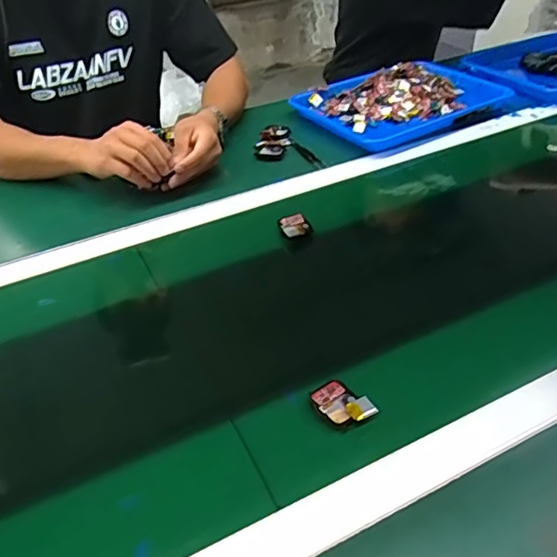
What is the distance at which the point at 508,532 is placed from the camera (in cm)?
37.5

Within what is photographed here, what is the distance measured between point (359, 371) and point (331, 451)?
0.37 metres

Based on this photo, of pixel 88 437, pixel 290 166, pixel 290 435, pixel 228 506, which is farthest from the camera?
pixel 88 437

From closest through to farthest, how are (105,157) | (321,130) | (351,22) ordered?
1. (105,157)
2. (321,130)
3. (351,22)

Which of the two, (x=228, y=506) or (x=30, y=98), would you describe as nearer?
(x=228, y=506)

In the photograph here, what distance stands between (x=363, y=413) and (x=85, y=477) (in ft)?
2.59

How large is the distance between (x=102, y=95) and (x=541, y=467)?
0.88 meters

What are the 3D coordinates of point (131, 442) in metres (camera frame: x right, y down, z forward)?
(-0.306, 0.340, 1.090)

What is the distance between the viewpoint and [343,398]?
0.47 m

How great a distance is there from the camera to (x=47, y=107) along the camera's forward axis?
918 millimetres

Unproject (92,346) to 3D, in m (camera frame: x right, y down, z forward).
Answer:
(-0.382, 0.139, 1.083)

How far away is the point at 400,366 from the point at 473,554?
15.97 inches

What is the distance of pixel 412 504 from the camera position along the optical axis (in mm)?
393

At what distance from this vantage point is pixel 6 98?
2.889ft

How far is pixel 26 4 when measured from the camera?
841 mm

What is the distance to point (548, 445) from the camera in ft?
1.40

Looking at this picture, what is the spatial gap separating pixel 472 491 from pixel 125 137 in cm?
57.8

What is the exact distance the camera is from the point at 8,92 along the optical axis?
879 millimetres

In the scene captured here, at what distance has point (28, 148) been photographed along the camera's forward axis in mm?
786

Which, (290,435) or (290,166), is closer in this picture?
(290,435)

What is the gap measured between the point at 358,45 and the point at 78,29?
0.61 metres

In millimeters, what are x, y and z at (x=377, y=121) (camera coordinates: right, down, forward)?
(166, -264, 914)
